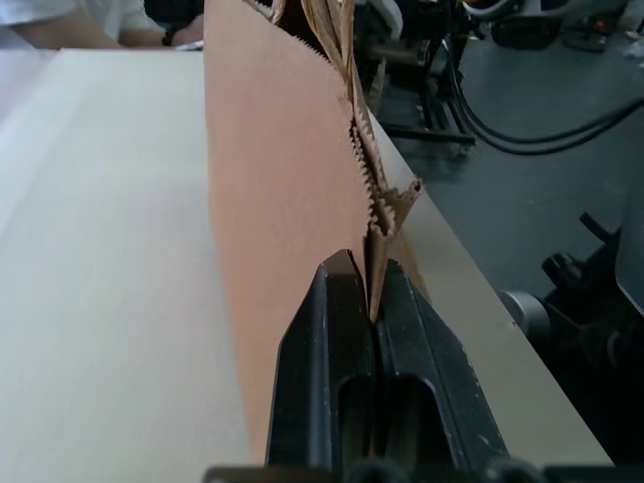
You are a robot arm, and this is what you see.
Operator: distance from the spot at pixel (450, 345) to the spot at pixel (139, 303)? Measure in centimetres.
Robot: Roughly 20.4 centimetres.
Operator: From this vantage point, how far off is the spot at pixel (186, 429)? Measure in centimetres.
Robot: Roughly 17.8 centimetres.
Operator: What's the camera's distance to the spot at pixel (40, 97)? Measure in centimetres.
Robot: Roughly 41.1 centimetres.
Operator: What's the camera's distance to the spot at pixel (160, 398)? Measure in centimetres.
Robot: Roughly 18.7 centimetres.
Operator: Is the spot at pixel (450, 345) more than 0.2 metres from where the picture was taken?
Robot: No.
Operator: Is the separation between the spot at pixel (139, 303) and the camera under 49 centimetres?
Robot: Yes.
